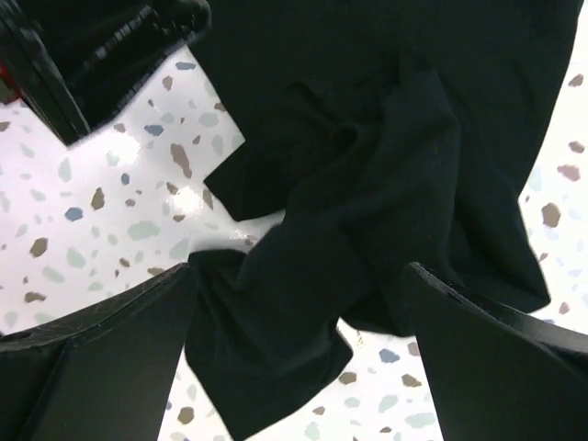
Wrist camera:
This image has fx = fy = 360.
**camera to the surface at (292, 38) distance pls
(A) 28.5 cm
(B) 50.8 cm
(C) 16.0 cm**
(A) 28.5 cm

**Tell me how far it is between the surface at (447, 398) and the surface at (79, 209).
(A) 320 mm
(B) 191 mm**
(A) 320 mm

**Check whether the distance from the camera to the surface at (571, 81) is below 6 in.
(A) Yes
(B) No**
(B) No

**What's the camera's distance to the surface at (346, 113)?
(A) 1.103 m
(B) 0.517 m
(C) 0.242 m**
(C) 0.242 m

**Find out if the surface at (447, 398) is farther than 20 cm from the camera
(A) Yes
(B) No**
(B) No

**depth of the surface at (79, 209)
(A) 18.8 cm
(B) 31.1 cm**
(B) 31.1 cm

